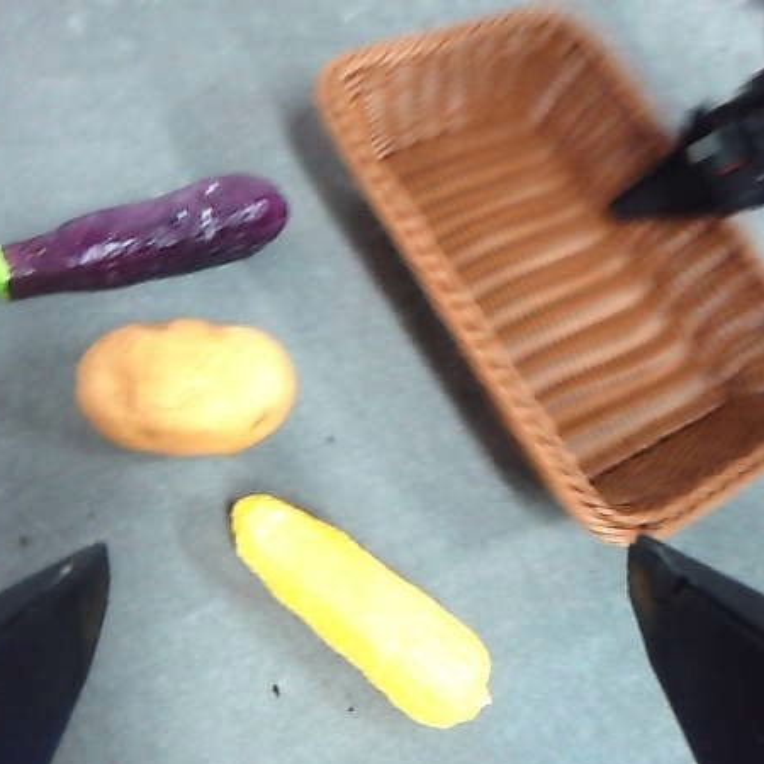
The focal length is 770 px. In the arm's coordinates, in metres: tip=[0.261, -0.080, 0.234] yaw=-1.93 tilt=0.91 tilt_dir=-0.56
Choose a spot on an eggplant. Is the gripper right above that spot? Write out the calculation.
Eggplant: at (146, 233)
Where the gripper would land: (235, 738)
Offset right in the image ≈ -0.066 m
Offset up in the image ≈ 0.221 m
Image right, in the arm's axes = (cos(yaw), sin(yaw)) = (cos(-1.93), sin(-1.93)) = (-0.352, -0.936)
Image up, in the arm's axes = (-sin(yaw), cos(yaw)) = (0.936, -0.352)
Move = offset right × image right + offset up × image up = -0.066 × (-0.352, -0.936) + 0.221 × (0.936, -0.352) = (0.230, -0.016) m
Target = tip + move = (0.261, -0.080) + (0.230, -0.016) = (0.491, -0.096) m
Length of the move = √(0.230² + (-0.016)²) = 0.231 m
Lined up (within 0.02 m)? 0.231 ≥ 0.02, so no
